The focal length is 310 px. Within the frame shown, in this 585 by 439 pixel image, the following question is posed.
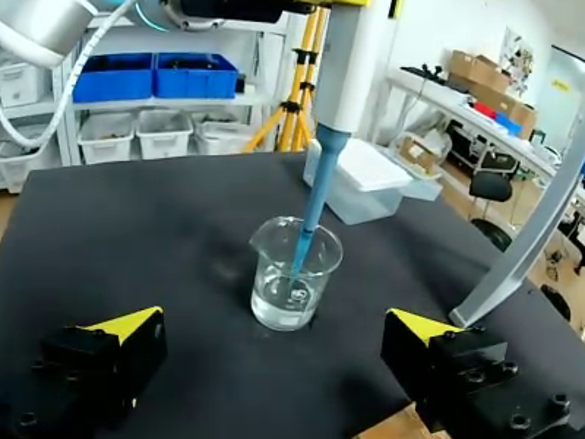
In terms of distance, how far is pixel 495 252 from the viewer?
0.429 metres

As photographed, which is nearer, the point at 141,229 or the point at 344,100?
the point at 344,100

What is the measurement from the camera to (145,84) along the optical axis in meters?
1.244

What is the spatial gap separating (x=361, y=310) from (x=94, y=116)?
6.099 feet

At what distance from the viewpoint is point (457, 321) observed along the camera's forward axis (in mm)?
292

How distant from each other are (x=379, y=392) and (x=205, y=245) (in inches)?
9.02

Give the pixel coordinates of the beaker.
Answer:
(296, 272)

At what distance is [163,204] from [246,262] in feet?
0.454

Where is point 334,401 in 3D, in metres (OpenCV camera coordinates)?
(0.035, 0.145, 0.214)

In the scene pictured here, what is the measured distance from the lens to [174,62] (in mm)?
1616

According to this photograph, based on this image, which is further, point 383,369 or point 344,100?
point 383,369

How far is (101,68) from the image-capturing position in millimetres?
1413

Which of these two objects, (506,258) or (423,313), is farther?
(423,313)

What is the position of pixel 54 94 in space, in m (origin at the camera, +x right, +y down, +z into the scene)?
(-1.155, -0.599, 1.082)

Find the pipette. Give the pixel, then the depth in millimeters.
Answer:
[340, 53], 147 millimeters

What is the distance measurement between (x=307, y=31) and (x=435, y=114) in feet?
7.275

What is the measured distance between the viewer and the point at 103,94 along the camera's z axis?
3.866ft

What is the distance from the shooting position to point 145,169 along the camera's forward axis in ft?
1.375

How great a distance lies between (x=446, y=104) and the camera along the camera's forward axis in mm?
1792
